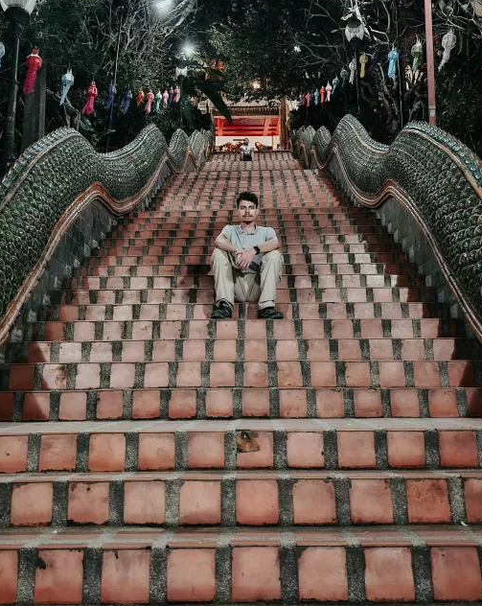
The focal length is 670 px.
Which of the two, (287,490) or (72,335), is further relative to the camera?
(72,335)

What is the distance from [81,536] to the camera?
2.75m

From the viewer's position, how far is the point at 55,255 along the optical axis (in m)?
5.87

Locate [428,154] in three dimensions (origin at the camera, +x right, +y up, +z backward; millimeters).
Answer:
(1761, 1391, -6151)

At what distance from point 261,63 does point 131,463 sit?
22.7 meters

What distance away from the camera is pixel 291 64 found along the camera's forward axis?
23.2m

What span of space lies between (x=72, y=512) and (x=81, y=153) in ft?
16.3

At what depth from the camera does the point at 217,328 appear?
480cm

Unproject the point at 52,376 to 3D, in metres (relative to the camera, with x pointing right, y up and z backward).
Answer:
(-1.21, -0.46, -4.32)

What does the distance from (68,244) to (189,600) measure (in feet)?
14.4

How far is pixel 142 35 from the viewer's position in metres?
17.9

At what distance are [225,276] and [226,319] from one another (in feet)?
1.28

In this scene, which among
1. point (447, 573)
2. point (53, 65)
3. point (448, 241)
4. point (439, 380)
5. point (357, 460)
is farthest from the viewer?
point (53, 65)

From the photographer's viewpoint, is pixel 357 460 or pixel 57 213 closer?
pixel 357 460

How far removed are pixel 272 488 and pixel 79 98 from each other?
49.1ft

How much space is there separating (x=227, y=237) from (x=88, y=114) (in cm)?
1005

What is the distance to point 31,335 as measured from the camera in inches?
199

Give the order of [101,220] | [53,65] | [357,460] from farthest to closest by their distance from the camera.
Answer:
[53,65]
[101,220]
[357,460]

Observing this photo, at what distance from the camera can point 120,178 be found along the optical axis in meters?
8.49

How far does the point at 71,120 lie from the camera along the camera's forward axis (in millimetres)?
15328

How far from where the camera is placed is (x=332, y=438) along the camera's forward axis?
324 cm

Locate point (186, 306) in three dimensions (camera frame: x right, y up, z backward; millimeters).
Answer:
(-433, -19, -5290)

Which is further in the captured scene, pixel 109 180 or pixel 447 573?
pixel 109 180
